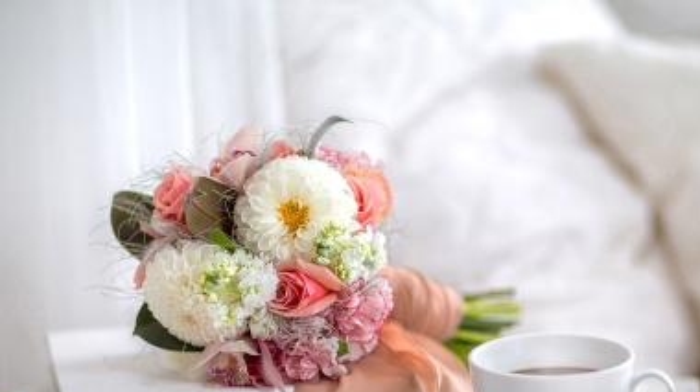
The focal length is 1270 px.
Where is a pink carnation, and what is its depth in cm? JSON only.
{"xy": [308, 359], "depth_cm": 83.6}
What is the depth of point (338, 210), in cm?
81.5
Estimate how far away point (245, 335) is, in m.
0.828
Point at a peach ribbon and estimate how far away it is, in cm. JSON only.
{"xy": [396, 381], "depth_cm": 86.3}
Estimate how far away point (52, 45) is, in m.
0.974
